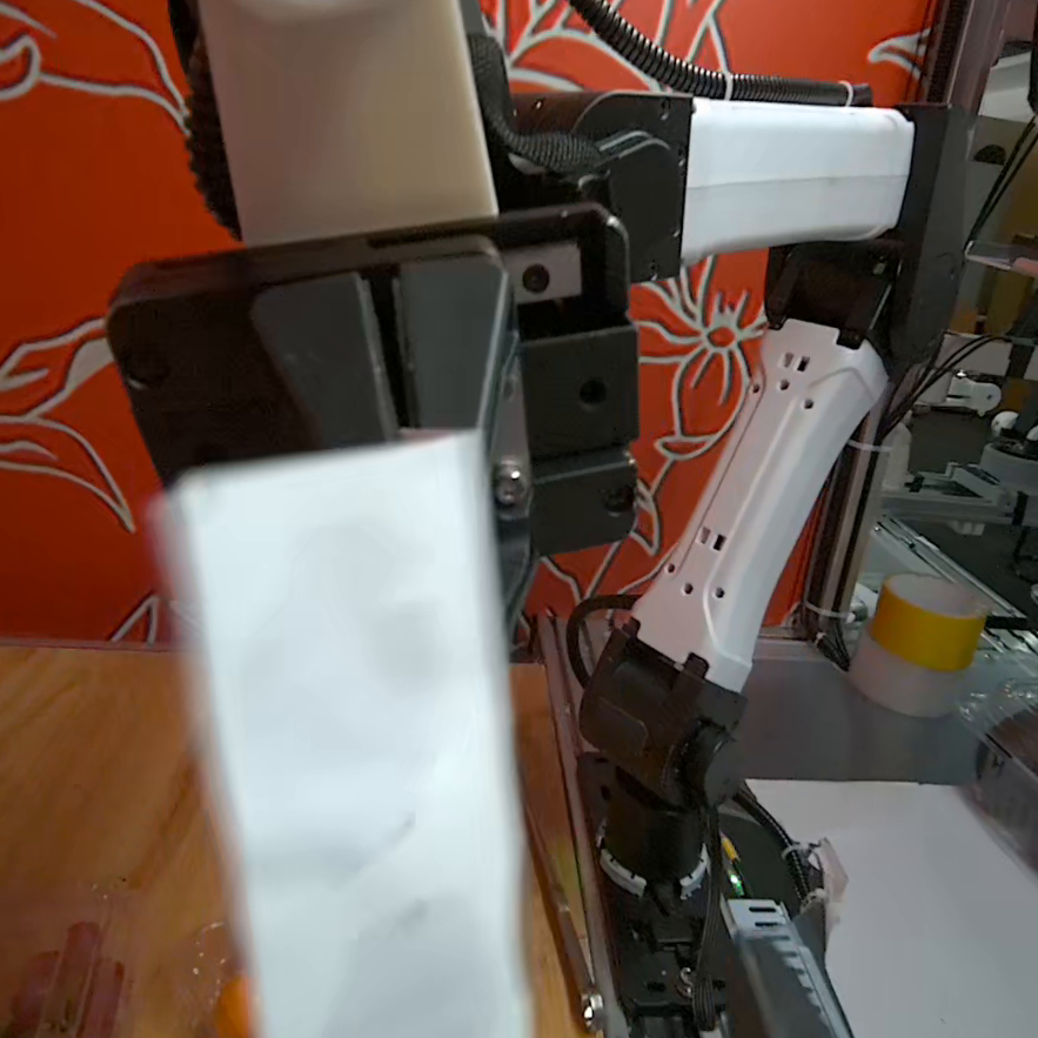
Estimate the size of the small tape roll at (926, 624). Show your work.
Physical size: about 7.7 cm
Edges: (913, 664), (942, 579)
Size in pixels = sqrt((942 - 913)^2 + (664 - 579)^2) = 90 px
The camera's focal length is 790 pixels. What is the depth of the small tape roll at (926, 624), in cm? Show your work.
Depth = focal length * physical size / size in pixels = 790 * 7.7 / 90 = 67.6 cm
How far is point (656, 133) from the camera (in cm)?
25.9
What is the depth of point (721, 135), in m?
0.277
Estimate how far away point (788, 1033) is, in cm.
8.0
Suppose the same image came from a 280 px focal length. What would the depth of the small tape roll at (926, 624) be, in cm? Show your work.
Depth = focal length * physical size / size in pixels = 280 * 7.7 / 90 = 24.0 cm
